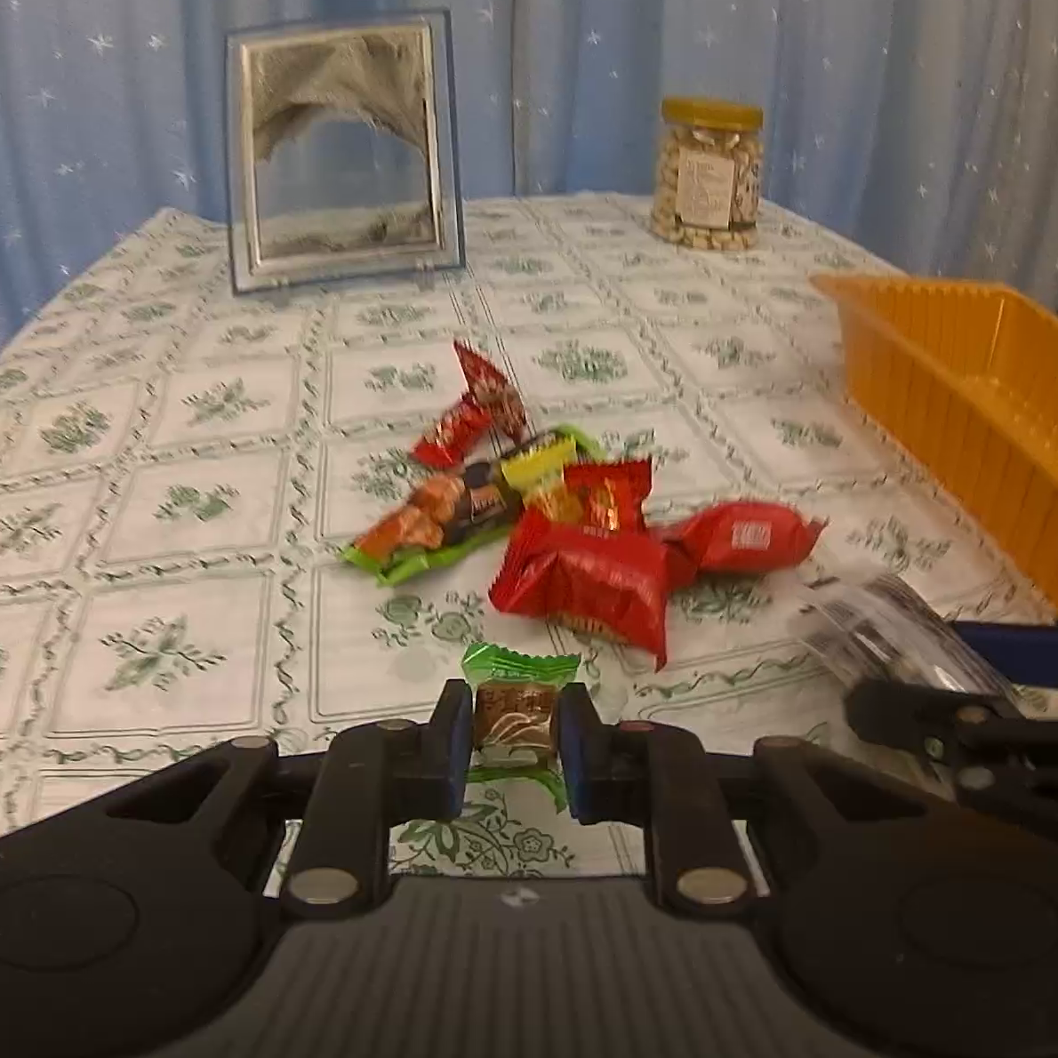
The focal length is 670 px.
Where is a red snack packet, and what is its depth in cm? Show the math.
Pixel: (587, 580)
Endpoints: (507, 549), (665, 605)
Size in the image = √((665 − 507)² + (605 − 549)²) = 168 px
Physical size ≈ 5.5 cm
Depth = focal length × physical size ÷ size in the image = 670 × 5.5 ÷ 168 = 21.9 cm
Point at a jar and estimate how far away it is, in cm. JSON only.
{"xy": [710, 150], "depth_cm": 48.4}
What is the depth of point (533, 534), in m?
0.223
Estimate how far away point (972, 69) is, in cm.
66.3
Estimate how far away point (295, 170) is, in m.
0.408
